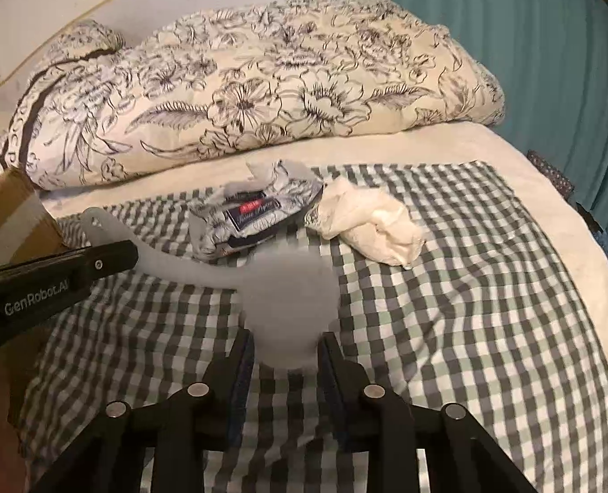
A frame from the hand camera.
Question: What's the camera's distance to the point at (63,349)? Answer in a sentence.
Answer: As far as I can tell, the point at (63,349) is 18cm from the camera.

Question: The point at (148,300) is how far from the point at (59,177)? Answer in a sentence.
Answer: The direct distance between the point at (59,177) and the point at (148,300) works out to 38cm.

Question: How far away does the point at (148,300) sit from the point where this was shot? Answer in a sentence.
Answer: Along the camera's viewing axis, the point at (148,300) is 22cm out.

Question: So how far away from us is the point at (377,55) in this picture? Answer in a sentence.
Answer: The camera is separated from the point at (377,55) by 37cm.

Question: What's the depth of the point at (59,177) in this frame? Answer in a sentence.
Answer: The camera is separated from the point at (59,177) by 35cm.

